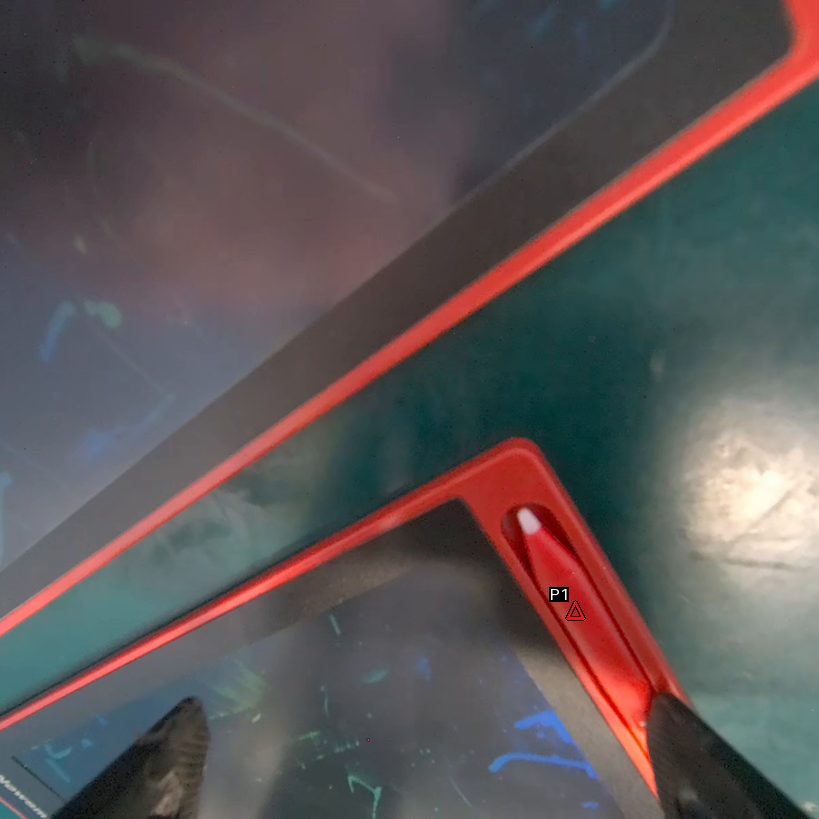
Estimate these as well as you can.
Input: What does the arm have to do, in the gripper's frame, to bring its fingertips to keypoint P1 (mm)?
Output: 28 right, then 22 up, then 3 forward
